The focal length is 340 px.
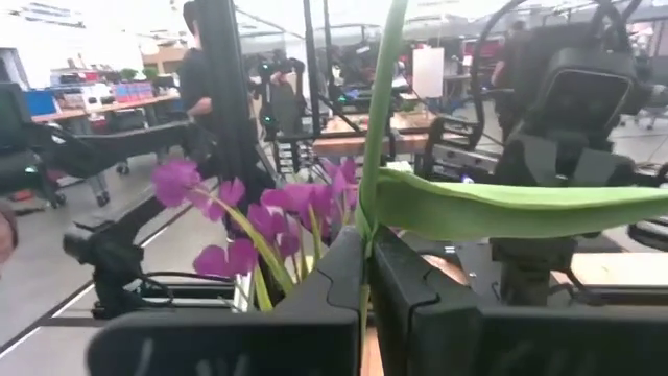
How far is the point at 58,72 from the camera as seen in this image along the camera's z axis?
142.69 inches

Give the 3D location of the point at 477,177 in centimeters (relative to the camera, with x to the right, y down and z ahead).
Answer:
(11.9, -0.8, 27.3)

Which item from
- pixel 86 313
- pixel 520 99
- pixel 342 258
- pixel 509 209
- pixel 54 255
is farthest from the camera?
pixel 54 255

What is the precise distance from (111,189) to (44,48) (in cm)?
169.7

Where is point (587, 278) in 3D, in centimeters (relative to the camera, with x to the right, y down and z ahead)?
(38.5, 13.8, 50.1)

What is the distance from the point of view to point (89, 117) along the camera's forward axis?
124.71 inches

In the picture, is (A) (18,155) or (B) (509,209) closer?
(B) (509,209)

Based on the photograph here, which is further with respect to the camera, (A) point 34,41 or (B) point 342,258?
(A) point 34,41

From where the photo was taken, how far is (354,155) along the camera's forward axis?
1.689 m

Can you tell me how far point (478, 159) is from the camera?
26.8 centimetres

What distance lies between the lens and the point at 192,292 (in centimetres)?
54.3

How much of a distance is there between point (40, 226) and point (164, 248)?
1.338 meters

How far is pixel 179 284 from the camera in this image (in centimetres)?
55.9

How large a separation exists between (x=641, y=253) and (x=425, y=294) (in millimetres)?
719

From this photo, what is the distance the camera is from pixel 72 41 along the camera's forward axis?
11.883ft

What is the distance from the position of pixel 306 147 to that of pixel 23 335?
5.227 feet

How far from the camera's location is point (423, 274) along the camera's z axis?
0.070 meters

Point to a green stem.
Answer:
[378,115]
